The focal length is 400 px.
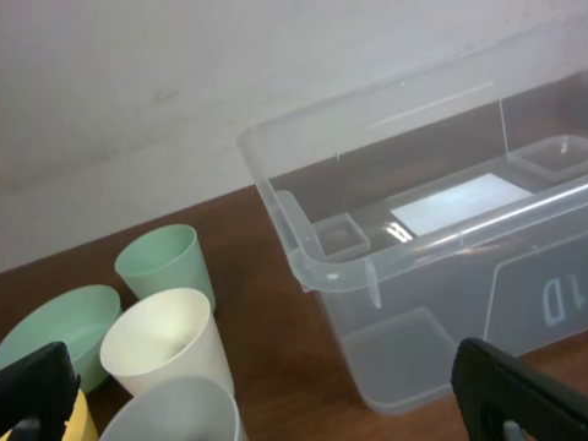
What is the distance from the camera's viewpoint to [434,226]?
0.411 m

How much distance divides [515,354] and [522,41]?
32.8 cm

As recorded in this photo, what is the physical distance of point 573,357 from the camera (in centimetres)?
26.3

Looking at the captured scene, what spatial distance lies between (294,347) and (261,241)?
0.570 feet

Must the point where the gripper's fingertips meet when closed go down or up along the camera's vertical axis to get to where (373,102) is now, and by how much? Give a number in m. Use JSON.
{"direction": "up", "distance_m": 0.156}

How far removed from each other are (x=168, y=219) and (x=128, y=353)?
13.98 inches

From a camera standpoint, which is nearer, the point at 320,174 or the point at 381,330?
the point at 381,330

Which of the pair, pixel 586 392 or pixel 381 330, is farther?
pixel 586 392

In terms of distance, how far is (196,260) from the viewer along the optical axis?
34.7 centimetres

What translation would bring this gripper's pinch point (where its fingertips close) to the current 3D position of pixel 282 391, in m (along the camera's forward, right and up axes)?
(0.199, -0.002, -0.093)

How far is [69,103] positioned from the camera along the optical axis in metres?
0.528

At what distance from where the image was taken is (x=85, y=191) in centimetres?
57.9

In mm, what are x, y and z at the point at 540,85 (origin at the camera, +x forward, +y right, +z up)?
(451, 270, 148)

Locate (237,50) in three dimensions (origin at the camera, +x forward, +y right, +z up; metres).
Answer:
(0.546, -0.079, 0.235)

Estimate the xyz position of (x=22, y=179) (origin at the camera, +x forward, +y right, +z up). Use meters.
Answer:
(0.554, -0.397, 0.060)

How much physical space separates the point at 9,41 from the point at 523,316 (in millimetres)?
629

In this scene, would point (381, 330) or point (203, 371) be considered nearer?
point (381, 330)

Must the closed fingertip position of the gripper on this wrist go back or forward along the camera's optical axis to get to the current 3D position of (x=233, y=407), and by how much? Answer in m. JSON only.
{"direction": "forward", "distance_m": 0.092}

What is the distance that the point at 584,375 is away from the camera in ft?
0.825

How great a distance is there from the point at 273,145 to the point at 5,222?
1.489ft

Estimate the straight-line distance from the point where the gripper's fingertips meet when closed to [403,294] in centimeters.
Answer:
13.1

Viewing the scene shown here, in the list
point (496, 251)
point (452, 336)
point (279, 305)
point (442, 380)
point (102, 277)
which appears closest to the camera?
point (496, 251)

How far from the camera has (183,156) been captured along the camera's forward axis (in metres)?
0.588

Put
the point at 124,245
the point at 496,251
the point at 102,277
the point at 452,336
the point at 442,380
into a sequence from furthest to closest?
1. the point at 124,245
2. the point at 102,277
3. the point at 442,380
4. the point at 452,336
5. the point at 496,251

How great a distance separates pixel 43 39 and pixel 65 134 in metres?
0.123

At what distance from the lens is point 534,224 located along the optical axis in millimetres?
199

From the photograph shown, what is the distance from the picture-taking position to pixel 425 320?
225 mm
